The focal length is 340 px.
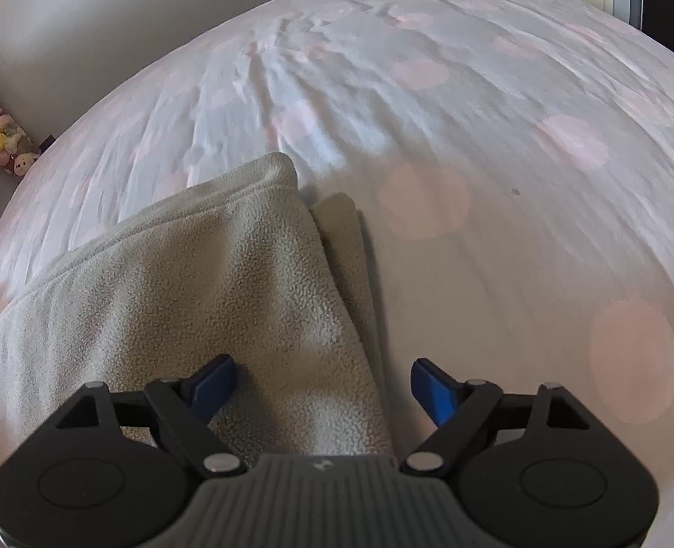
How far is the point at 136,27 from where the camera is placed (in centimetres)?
116.4

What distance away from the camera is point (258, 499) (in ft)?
0.149

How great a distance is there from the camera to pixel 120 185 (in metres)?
0.407

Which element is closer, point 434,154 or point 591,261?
point 591,261

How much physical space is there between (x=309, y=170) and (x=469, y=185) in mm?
129

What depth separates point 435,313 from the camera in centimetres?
18.5

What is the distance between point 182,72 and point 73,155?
0.331m

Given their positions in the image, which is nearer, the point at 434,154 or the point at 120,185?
the point at 434,154

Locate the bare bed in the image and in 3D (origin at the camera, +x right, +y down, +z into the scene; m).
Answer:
(514, 246), at (0.108, -0.017, 0.190)

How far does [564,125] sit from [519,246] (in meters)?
0.141

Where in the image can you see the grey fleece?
[215, 292]

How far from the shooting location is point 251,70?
45.7 cm

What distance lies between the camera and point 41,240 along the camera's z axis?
0.441 meters

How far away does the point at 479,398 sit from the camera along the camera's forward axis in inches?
3.27

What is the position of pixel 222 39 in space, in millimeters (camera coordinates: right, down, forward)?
(-271, -569, 662)

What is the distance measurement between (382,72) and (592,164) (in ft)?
0.796

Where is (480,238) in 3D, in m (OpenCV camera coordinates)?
(0.088, -0.022, 0.200)

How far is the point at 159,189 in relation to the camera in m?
0.354

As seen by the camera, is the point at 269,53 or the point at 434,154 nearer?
the point at 434,154
